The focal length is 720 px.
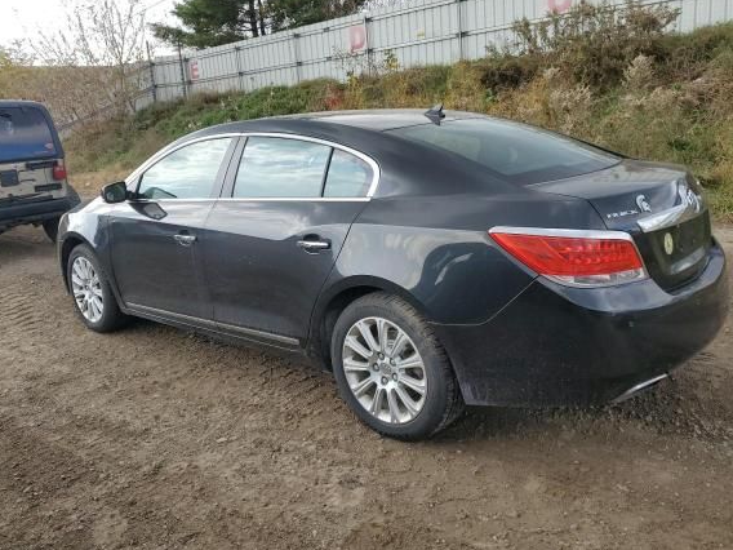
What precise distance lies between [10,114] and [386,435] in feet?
24.2

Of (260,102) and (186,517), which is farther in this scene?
(260,102)

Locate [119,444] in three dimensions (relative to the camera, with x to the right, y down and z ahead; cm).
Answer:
(-125, 86, 365)

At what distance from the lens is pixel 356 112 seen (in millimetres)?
4297

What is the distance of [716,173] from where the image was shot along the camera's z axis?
27.3 feet

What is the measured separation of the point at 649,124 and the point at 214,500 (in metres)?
8.45

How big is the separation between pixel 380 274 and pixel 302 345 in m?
0.74

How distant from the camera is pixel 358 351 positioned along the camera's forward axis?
11.4 feet

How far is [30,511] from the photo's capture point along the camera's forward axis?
3.09 metres

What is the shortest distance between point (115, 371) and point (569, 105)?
27.2 ft

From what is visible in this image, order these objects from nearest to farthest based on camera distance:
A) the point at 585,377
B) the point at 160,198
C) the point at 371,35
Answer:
the point at 585,377 → the point at 160,198 → the point at 371,35

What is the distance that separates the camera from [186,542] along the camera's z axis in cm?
280

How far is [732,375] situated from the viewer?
3917 mm

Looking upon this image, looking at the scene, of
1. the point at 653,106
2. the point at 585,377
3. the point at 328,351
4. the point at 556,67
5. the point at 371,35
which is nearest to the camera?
the point at 585,377

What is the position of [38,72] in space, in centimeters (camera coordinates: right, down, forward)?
(-1050, -646, 2305)

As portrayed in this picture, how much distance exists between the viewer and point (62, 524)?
2.98m

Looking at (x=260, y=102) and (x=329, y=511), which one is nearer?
(x=329, y=511)

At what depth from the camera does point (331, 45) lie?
64.6ft

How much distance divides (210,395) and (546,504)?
207 centimetres

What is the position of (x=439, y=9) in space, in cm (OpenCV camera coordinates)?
(165, -600, 1637)

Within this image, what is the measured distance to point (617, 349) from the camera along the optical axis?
2849 millimetres

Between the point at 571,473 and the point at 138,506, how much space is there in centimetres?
185

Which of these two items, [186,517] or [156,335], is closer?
[186,517]
